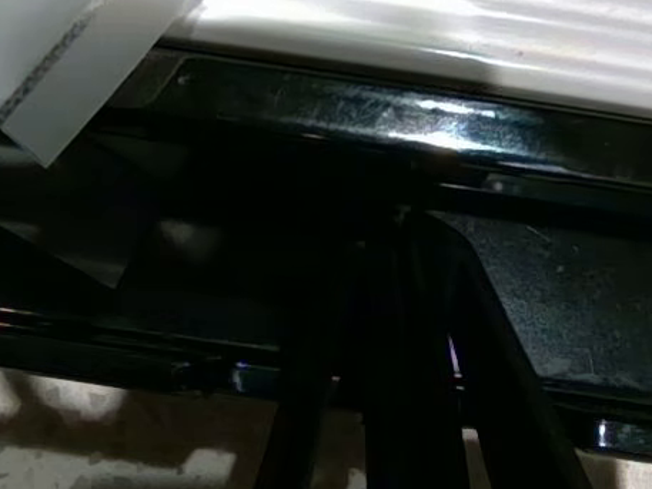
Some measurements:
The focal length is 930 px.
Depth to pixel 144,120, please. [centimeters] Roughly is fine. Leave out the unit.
10
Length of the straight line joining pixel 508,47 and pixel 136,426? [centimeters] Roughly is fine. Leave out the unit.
9
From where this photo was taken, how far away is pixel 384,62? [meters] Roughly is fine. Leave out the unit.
0.10
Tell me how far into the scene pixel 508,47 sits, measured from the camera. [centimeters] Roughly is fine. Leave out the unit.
10
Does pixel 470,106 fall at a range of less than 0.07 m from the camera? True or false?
false
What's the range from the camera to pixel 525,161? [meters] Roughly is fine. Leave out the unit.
0.10
